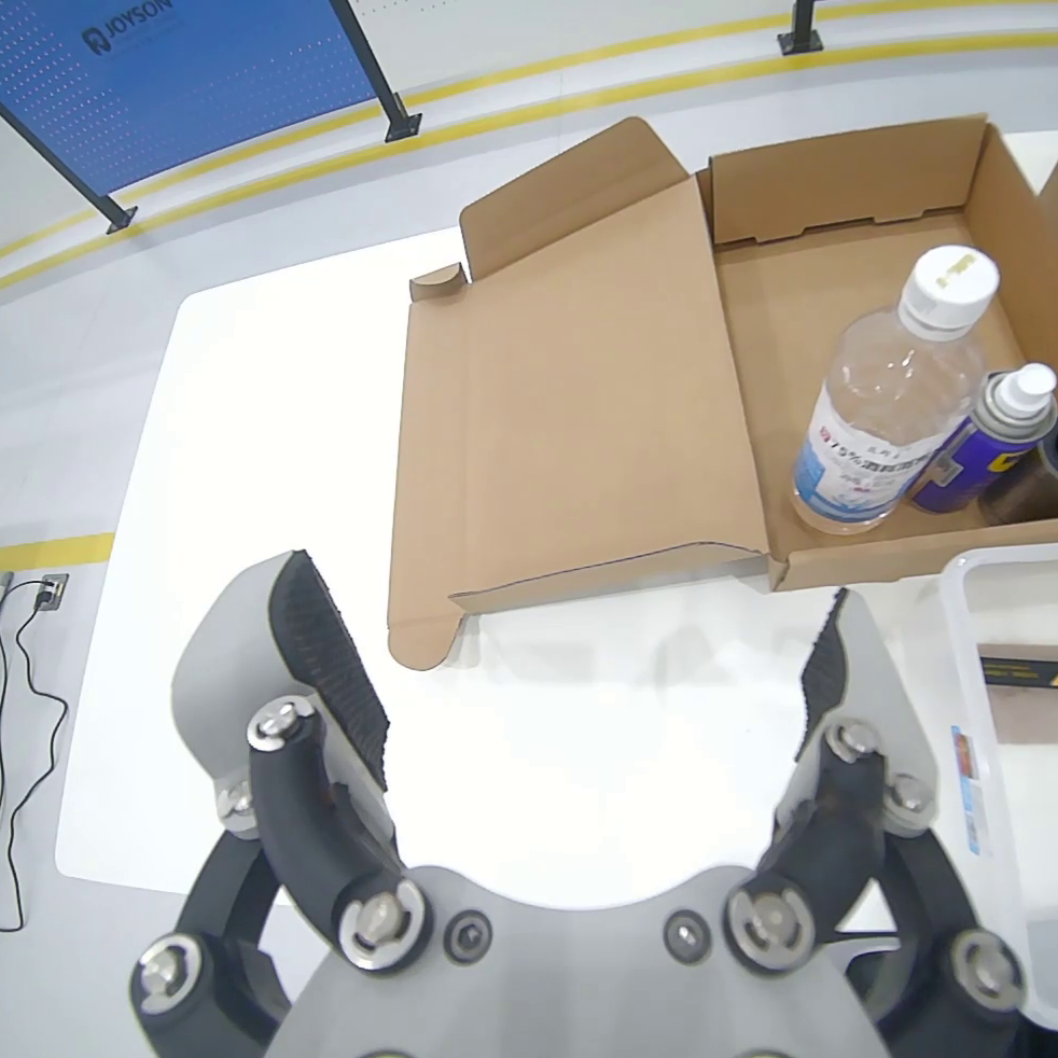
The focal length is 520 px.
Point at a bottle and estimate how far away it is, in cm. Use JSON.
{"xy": [907, 369], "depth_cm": 21.2}
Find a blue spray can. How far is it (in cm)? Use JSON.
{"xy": [1013, 413], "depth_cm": 24.4}
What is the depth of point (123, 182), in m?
1.966
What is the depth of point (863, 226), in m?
0.406
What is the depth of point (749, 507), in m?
0.296
